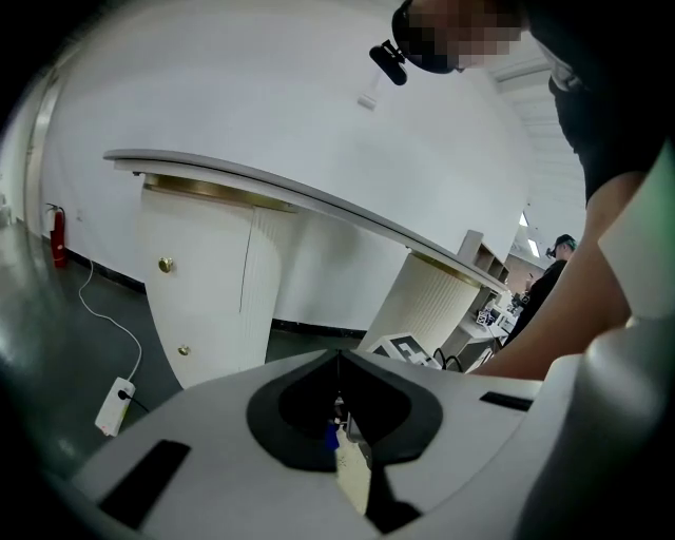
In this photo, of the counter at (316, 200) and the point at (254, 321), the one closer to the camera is the counter at (316, 200).
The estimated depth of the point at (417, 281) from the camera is 48 cm.
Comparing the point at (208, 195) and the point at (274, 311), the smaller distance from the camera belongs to the point at (208, 195).
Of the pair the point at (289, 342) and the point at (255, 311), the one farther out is the point at (289, 342).
